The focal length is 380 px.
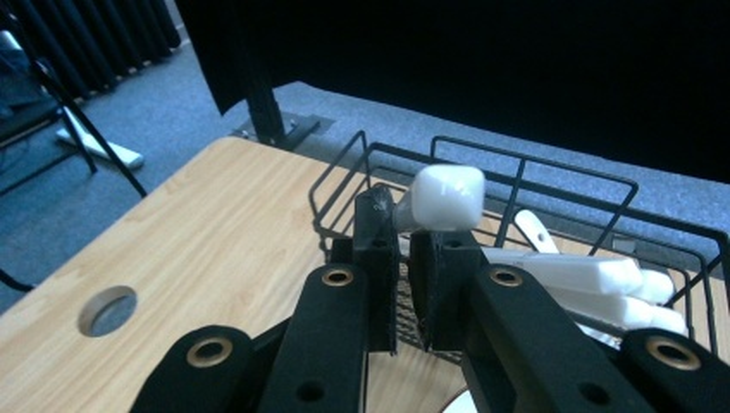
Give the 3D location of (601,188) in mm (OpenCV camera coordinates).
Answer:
(789, -64, 1240)

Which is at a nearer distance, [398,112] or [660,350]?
[660,350]

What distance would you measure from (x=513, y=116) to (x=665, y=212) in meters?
0.567

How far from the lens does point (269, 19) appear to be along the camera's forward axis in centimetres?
128.7

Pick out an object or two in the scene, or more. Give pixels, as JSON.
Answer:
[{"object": "basket", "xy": [551, 169]}, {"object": "white spoon", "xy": [446, 198]}]

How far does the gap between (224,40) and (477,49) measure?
0.833m

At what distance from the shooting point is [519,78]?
3.375 feet

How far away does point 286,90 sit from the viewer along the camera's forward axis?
180.2 centimetres

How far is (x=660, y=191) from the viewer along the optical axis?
120.8 centimetres

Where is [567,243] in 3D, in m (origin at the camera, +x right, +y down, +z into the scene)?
(0.185, 0.033, 0.341)

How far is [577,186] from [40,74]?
163.3cm

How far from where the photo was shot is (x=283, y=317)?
315 mm

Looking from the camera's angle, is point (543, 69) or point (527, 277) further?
point (543, 69)

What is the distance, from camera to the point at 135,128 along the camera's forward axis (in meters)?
1.649

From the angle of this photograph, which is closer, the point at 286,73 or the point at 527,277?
the point at 527,277

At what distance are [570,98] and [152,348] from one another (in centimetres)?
107.9

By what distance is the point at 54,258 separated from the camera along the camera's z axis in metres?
1.167

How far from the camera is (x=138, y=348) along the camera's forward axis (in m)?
0.304
